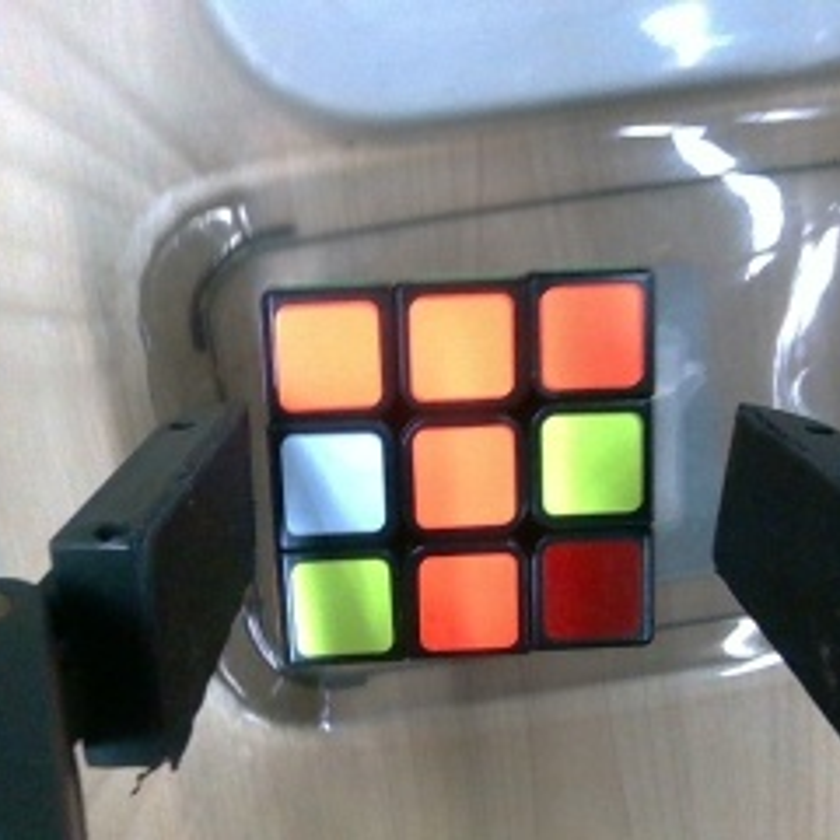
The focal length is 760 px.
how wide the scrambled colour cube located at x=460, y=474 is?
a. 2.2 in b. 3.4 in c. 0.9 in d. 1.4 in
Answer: a
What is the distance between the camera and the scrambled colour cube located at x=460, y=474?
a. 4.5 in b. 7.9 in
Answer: a
